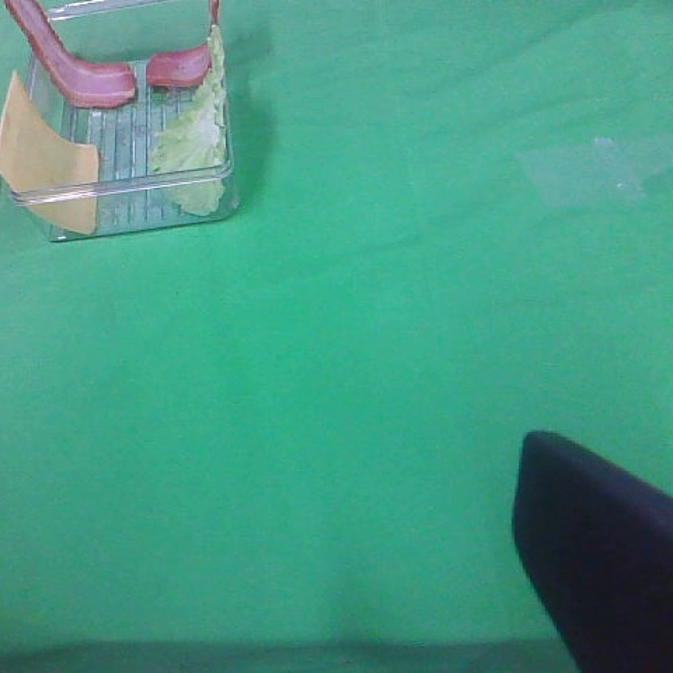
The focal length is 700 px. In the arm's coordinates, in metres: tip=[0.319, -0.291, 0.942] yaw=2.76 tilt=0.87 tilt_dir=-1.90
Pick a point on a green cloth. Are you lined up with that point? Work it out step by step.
Green cloth: pixel (241, 428)
Spot straight below the gripper: (253, 619)
Gap right in the picture ≈ -0.005 m
Gap up in the picture ≈ 0.090 m
Picture right, in the arm's axes = (cos(yaw), sin(yaw)) = (cos(2.76), sin(2.76)) = (-0.928, 0.372)
Picture up, in the arm's axes = (-sin(yaw), cos(yaw)) = (-0.372, -0.928)
Move = gap right × picture right + gap up × picture up = -0.005 × (-0.928, 0.372) + 0.090 × (-0.372, -0.928) = (-0.029, -0.085) m
Goal = tip + move = (0.319, -0.291) + (-0.029, -0.085) = (0.290, -0.376) m
Length of the move = √((-0.029)² + (-0.085)²) = 0.090 m
Lined up (within 0.02 m)? 0.090 ≥ 0.02, so no
